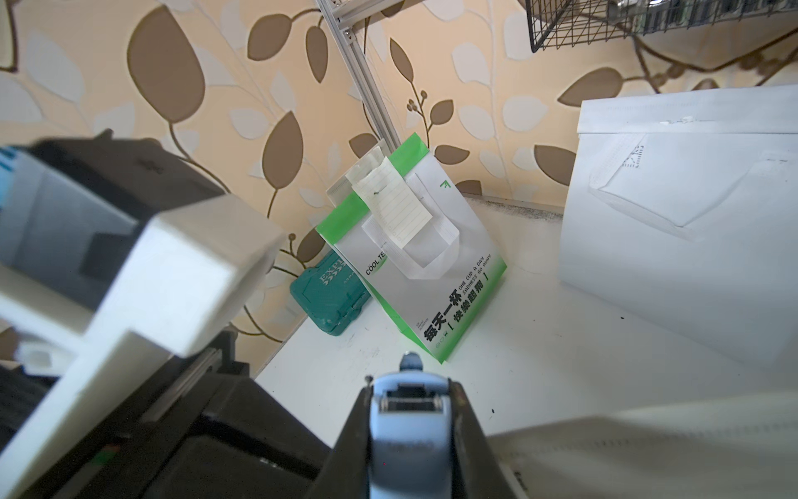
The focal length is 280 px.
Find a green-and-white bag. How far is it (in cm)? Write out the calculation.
Pixel: (417, 245)
Edge pixels: (353, 166), (476, 313)
Apparent size = sqrt((476 - 353)**2 + (313 - 166)**2) = 192 px
Physical size ~ 29.6 cm
Distance = focal length * physical size / apparent size = 280 * 29.6 / 192 = 43.2 cm
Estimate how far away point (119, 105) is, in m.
0.420
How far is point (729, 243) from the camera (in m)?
0.281
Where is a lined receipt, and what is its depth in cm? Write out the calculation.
Pixel: (400, 213)
Edge pixels: (372, 214), (408, 186)
Apparent size = sqrt((408 - 372)**2 + (214 - 186)**2) = 46 px
Physical size ~ 6.5 cm
Distance = focal length * physical size / apparent size = 280 * 6.5 / 46 = 39.6 cm
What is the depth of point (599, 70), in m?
0.384
